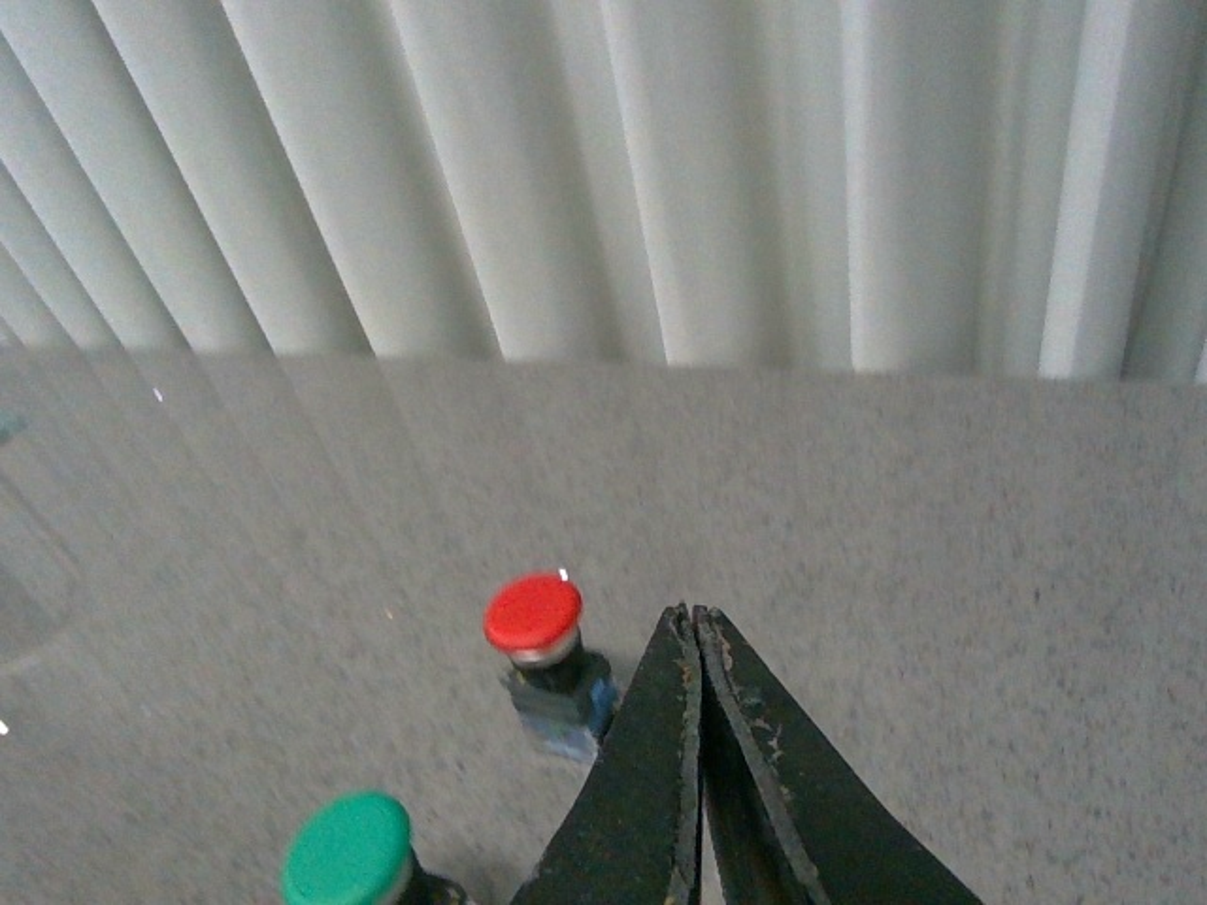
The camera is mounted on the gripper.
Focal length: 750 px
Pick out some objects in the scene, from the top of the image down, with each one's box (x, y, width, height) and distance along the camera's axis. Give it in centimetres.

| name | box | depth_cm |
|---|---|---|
| white curtain | [0, 0, 1207, 381] | 46.3 |
| bottle with red cap | [483, 571, 136, 191] | 29.3 |
| bottle with green cap | [281, 790, 190, 115] | 21.8 |

